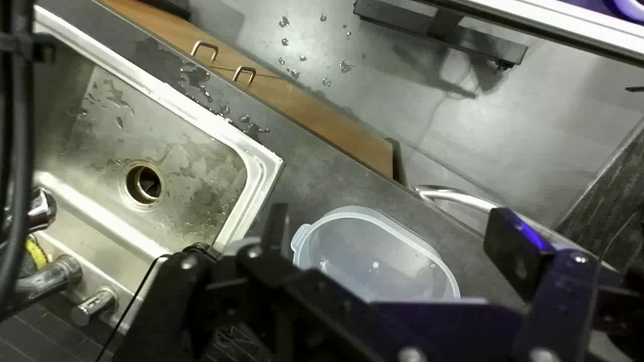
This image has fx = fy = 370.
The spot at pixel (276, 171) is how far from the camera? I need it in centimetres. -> About 62.6 centimetres from the camera.
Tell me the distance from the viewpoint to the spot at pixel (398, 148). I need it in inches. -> Close to 55.2 inches.
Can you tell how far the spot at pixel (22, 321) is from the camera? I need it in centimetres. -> Its depth is about 83.6 centimetres.
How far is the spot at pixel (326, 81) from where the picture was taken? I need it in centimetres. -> Approximately 148.5 centimetres.
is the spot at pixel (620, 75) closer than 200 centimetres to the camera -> yes
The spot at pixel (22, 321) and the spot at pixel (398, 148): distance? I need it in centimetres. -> ~120.4 centimetres
